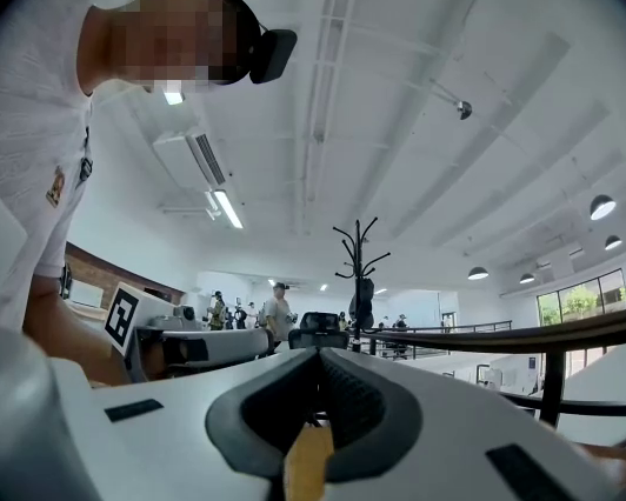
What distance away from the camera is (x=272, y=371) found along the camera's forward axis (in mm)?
73

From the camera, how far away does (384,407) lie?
49 millimetres

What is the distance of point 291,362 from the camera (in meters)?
0.08

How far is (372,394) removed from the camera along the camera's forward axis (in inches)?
2.31

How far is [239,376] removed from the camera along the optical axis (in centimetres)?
6.3

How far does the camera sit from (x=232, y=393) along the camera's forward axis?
5.2cm

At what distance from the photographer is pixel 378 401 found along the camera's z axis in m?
0.05

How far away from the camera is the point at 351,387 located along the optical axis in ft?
0.24
